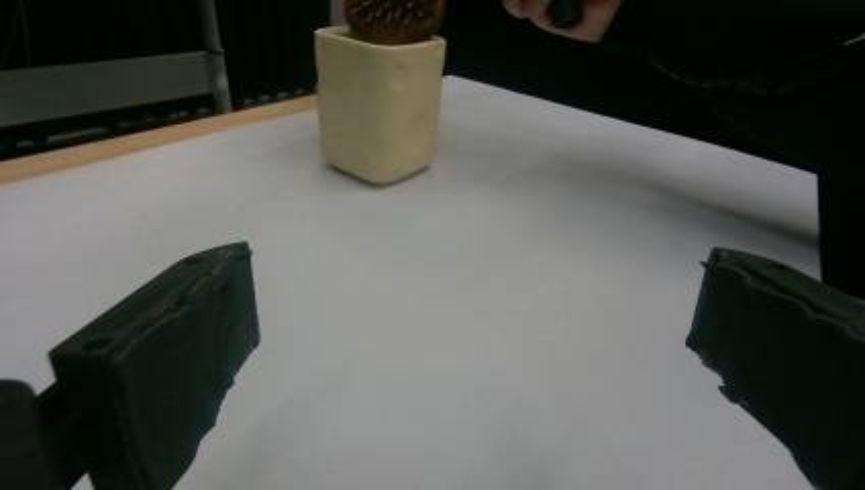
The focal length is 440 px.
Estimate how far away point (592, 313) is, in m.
0.262
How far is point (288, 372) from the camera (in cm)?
20.7
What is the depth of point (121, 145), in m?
0.429
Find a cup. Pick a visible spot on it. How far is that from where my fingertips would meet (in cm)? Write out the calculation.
Where the fingertips would meet: pixel (470, 274), depth: about 11.4 cm
Cup: pixel (380, 101), depth: about 32.6 cm
Forward = object depth - fingertip depth = 32.6 - 11.4 = 21.2 cm
Right of the fingertips: about -4.8 cm
Down from the fingertips: about -11.4 cm
Total distance = sqrt(forward^2 + right^2 + down^2) = sqrt(21.2^2 + (-4.8)^2 + (-11.4)^2) = 24.5 cm
